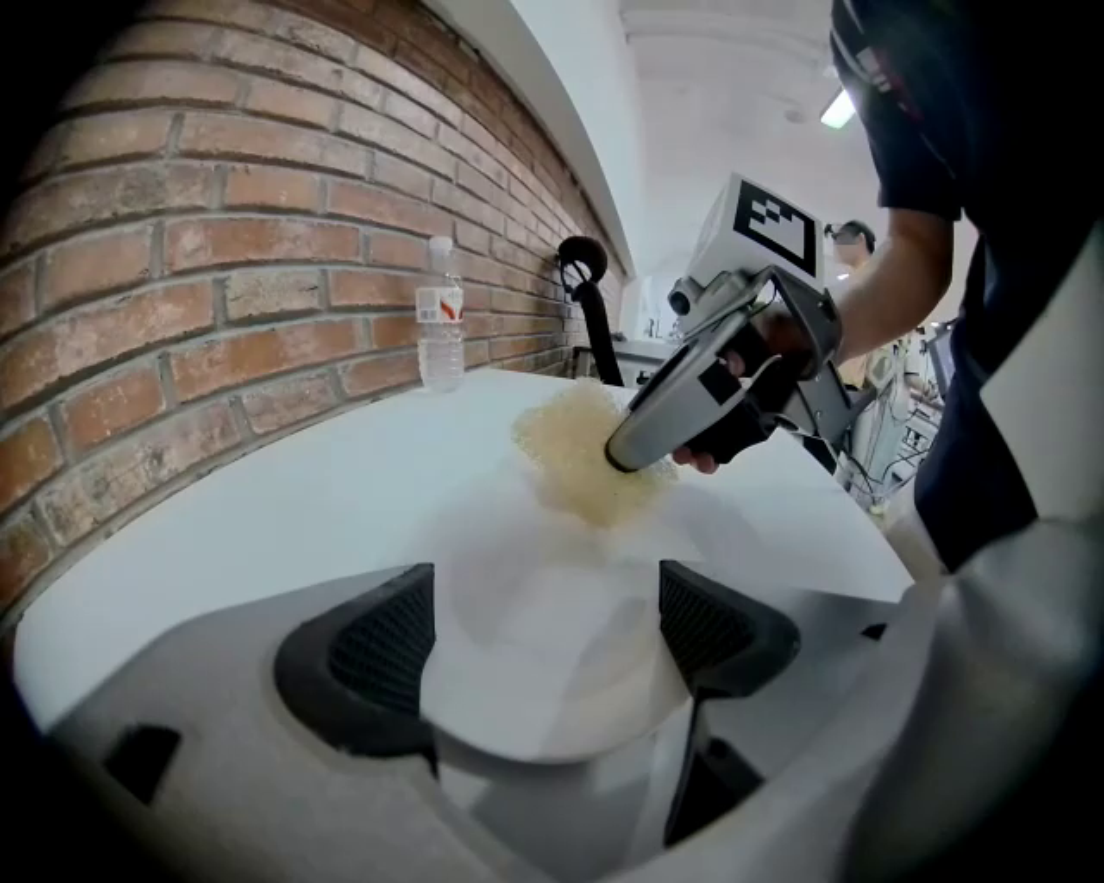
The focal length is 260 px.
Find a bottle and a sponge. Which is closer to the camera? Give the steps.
Bottle: pixel (439, 302), depth ≈ 31.8 cm
Sponge: pixel (561, 433), depth ≈ 14.5 cm
Comparison: 14.5 < 31.8
Closer to the camera: sponge
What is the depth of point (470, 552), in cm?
13.4
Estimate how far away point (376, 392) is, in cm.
33.8
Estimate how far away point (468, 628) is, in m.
0.10
